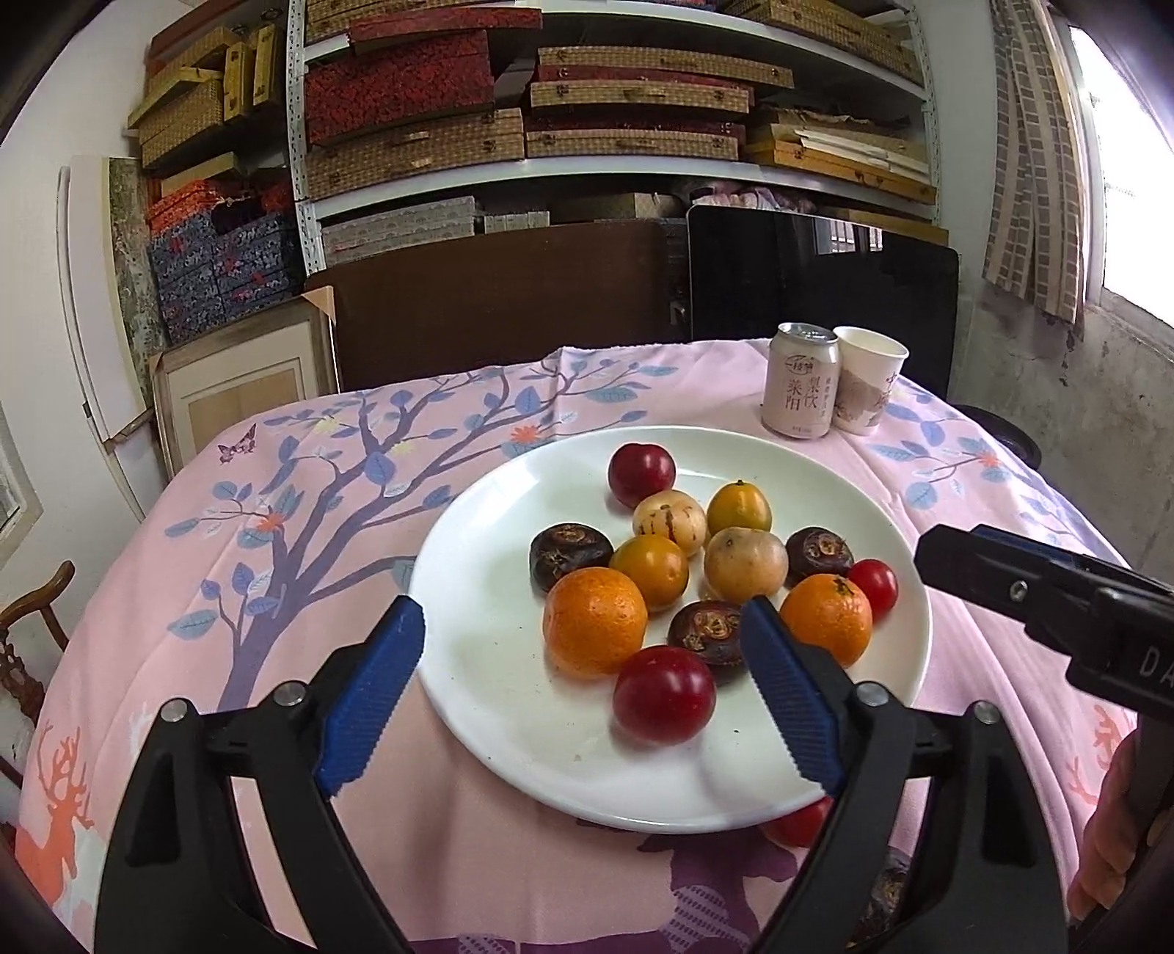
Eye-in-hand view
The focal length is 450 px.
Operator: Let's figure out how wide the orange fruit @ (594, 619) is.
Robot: 4.1 centimetres
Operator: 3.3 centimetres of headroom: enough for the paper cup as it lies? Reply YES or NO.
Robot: NO
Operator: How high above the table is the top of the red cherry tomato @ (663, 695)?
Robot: 4.5 centimetres
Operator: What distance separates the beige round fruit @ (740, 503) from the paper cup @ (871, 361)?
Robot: 20.9 centimetres
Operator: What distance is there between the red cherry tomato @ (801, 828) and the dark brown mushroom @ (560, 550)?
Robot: 16.8 centimetres
